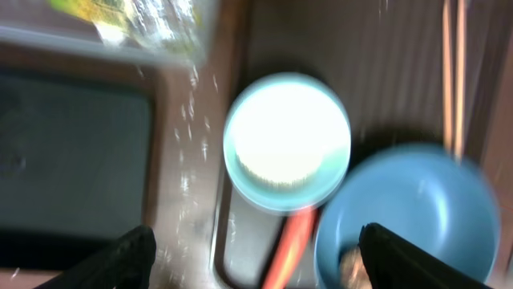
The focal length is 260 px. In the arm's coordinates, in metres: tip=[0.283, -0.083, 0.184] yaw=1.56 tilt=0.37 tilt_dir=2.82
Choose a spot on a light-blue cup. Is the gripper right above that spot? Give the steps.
Light-blue cup: pixel (310, 193)
Going straight down, the gripper lands at: (237, 161)
Error right in the picture ≈ 0.072 m
Error up in the picture ≈ -0.030 m
Picture right, in the arm's axes = (cos(yaw), sin(yaw)) = (cos(1.56), sin(1.56)) = (0.011, 1.000)
Picture up, in the arm's axes = (-sin(yaw), cos(yaw)) = (-1.000, 0.011)
Move = error right · picture right + error up · picture up = 0.072 · (0.011, 1.000) + (-0.030) · (-1.000, 0.011) = (0.031, 0.072) m
Goal = tip + move = (0.283, -0.083) + (0.031, 0.072) = (0.314, -0.011) m
Length of the move = √(0.031² + 0.072²) = 0.078 m
Lined up (within 0.02 m)? 0.078 ≥ 0.02, so no
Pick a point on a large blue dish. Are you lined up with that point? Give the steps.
Large blue dish: pixel (415, 193)
Going straight down, the gripper lands at: (237, 161)
Error right in the picture ≈ 0.211 m
Error up in the picture ≈ -0.043 m
Picture right, in the arm's axes = (cos(yaw), sin(yaw)) = (cos(1.56), sin(1.56)) = (0.011, 1.000)
Picture up, in the arm's axes = (-sin(yaw), cos(yaw)) = (-1.000, 0.011)
Move = error right · picture right + error up · picture up = 0.211 · (0.011, 1.000) + (-0.043) · (-1.000, 0.011) = (0.045, 0.211) m
Goal = tip + move = (0.283, -0.083) + (0.045, 0.211) = (0.328, 0.128) m
Length of the move = √(0.045² + 0.211²) = 0.216 m
Lined up (within 0.02 m)? 0.216 ≥ 0.02, so no
